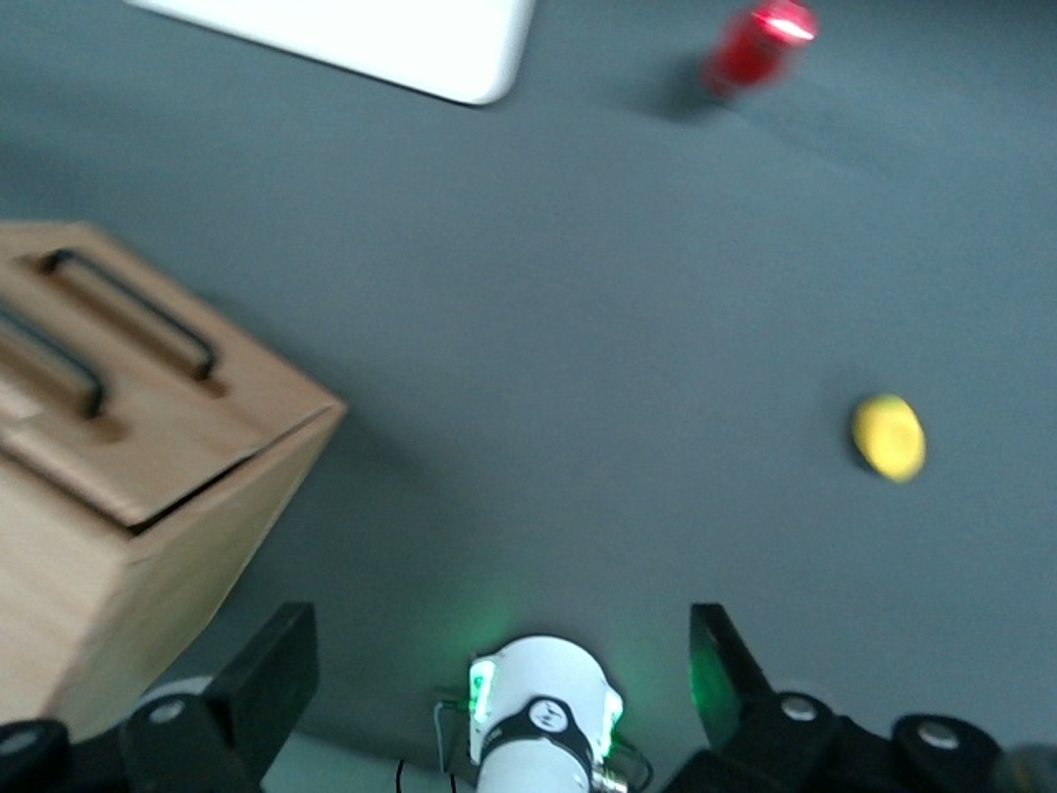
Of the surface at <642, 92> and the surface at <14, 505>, the surface at <14, 505> is higher.
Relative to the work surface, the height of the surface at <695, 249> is 0.0 in.
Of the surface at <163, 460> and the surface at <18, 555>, the surface at <18, 555> is higher.
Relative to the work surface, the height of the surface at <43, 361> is 10.3 in.
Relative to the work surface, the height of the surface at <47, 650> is 13.4 in.
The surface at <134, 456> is 11.4 in above the work surface.
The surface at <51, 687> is 13.4 in above the work surface.
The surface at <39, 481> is 13.0 in above the work surface.
